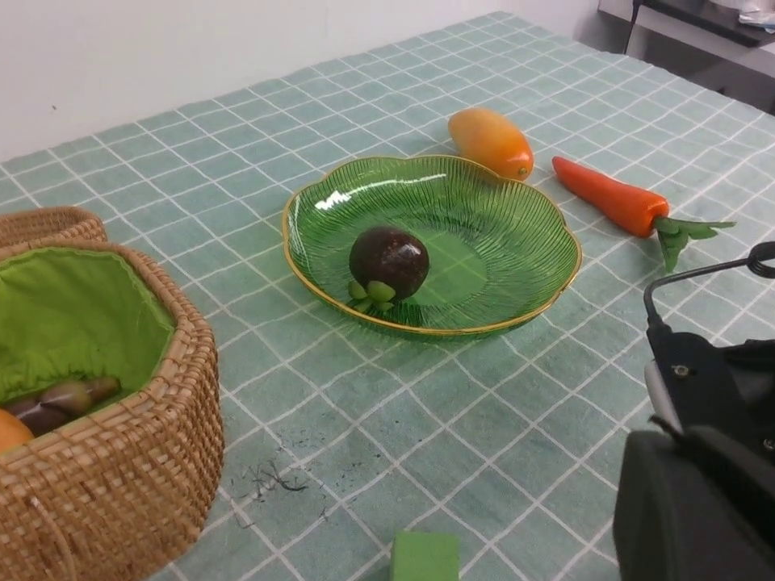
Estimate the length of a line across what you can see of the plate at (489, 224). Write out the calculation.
True span ≈ 25.1 cm
Edges: (284, 251), (577, 241)
Span in pixels = √((577 - 284)² + (251 - 241)²) = 293 px
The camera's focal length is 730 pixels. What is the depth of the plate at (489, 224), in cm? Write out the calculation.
Distance from the camera = focal length × true span / span in pixels = 730 × 25.1 / 293 = 62.5 cm
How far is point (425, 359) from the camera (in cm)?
57.7
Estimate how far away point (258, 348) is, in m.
0.571
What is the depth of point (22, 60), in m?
0.715
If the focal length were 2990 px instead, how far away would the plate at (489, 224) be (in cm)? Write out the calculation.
Distance from the camera = focal length × true span / span in pixels = 2990 × 25.1 / 293 = 256.1 cm
